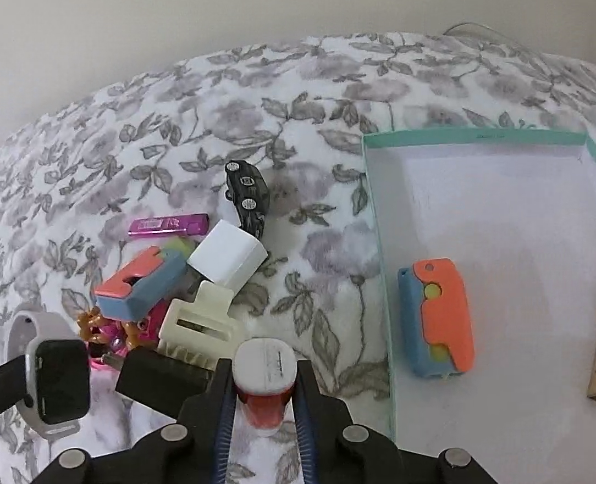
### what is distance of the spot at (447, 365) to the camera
0.163 m.

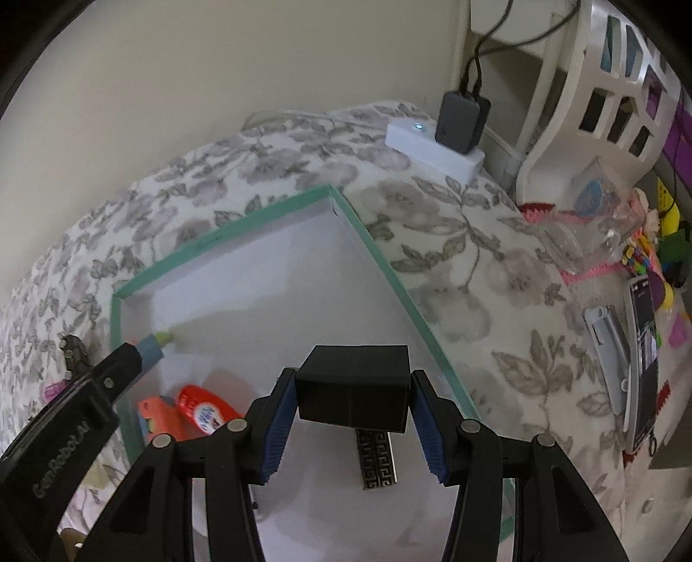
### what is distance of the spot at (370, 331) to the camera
0.180 m.

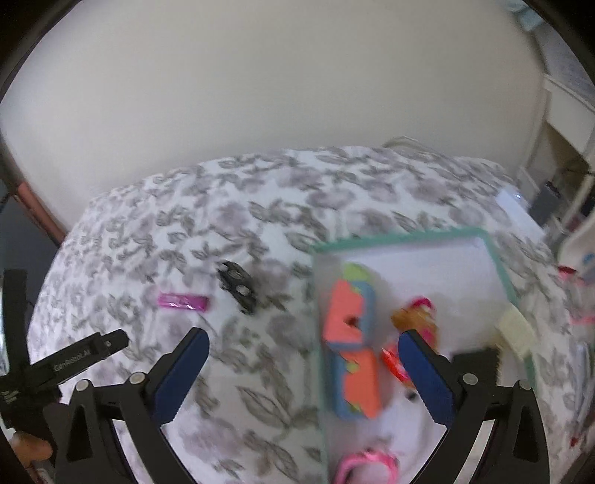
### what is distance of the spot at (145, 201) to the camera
0.422 m.

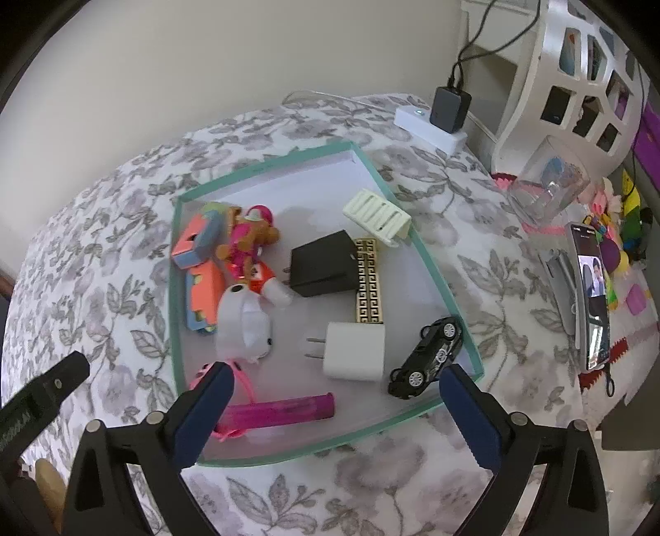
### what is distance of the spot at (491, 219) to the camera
0.250 m.

